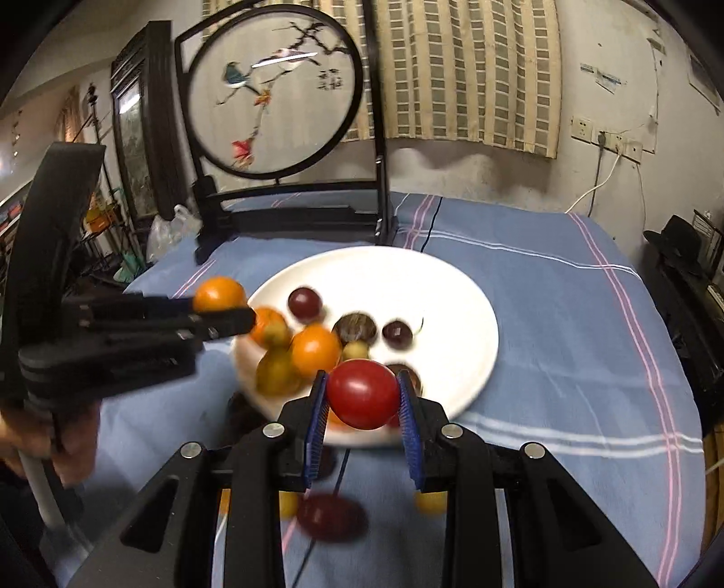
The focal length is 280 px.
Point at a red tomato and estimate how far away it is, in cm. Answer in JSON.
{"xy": [363, 394], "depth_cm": 10.0}
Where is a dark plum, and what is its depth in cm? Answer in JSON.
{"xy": [331, 516], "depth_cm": 13.0}
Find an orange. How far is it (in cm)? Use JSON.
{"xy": [220, 294], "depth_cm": 15.6}
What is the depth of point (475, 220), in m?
0.47
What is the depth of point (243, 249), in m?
0.45
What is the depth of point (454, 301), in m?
0.29
